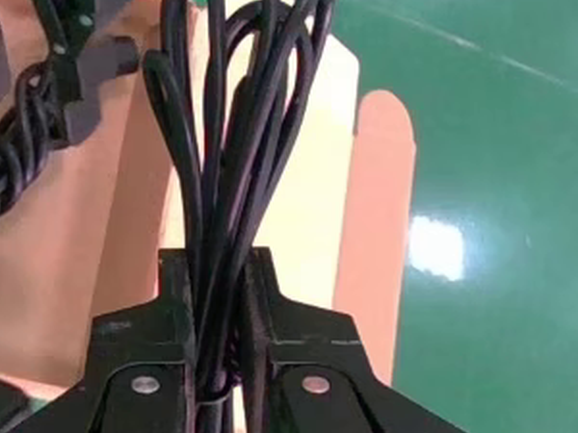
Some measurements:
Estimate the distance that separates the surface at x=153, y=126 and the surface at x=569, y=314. It's about 16.3 inches.
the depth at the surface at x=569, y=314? 28.4 inches or so.
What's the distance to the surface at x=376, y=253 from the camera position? Around 23.5 inches.
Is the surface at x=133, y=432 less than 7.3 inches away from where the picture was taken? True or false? true
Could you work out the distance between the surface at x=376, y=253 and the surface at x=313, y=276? Approximately 2.4 inches.
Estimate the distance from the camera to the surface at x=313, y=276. 21.8 inches.
